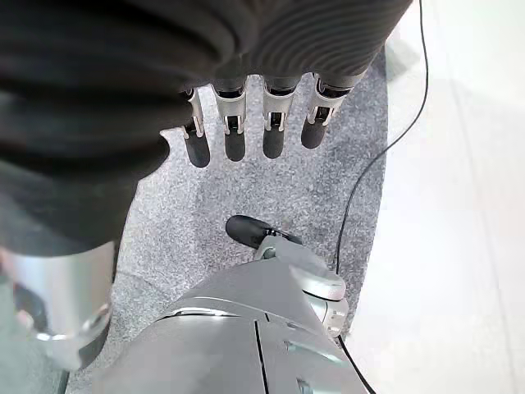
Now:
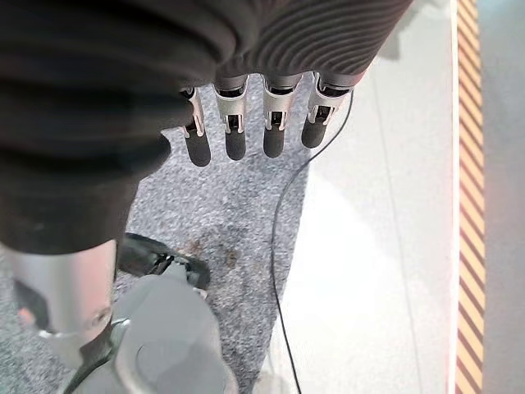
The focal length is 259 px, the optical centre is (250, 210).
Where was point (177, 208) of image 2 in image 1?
[274, 196]
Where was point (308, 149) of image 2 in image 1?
[385, 138]
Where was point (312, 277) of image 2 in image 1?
[394, 251]
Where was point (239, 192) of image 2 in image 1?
[323, 180]
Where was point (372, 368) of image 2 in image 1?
[458, 336]
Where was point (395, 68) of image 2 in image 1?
[473, 51]
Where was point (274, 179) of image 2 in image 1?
[353, 167]
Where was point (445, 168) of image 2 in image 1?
out of view
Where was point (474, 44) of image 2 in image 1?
out of view
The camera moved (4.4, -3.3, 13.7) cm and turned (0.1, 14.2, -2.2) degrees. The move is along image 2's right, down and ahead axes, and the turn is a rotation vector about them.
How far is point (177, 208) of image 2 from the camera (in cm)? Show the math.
In image 1: (274, 196)
Lens distortion: small
Corrected for the turn = (274, 196) rotated by (-0.1, -14.2, 2.2) degrees = (210, 196)
Parallax in x = 210 - 177 = 33 px
Pixels from centre = 210 - 250 = -40 px
Depth = (focal length * move right - pixels from centre * move ahead) / parallax = (259 * 4.4 - (-40) * 13.7) / 33 = (1139.6 - (-548)) / 33 = 1687.6 / 33 = 51.1 cm
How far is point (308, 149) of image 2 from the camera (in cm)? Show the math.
In image 1: (385, 138)
Lens distortion: small
Corrected for the turn = (385, 138) rotated by (-0.1, -14.2, 2.2) degrees = (314, 149)
Parallax in x = 314 - 308 = 6 px, too small to triangulate
Estimated depth: about 60.3 cm
